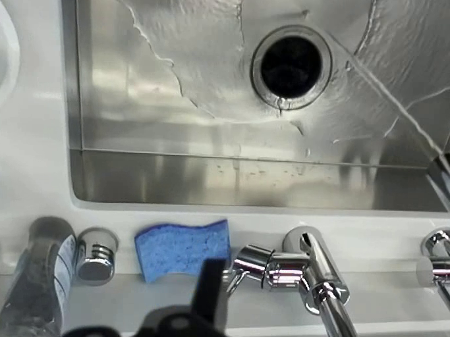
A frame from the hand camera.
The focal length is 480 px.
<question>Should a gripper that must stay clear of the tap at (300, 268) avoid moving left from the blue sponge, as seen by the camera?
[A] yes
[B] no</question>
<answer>B</answer>
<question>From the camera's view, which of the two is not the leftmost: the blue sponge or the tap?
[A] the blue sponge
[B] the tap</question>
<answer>B</answer>
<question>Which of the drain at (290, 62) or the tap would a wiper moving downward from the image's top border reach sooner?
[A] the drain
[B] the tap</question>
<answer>A</answer>
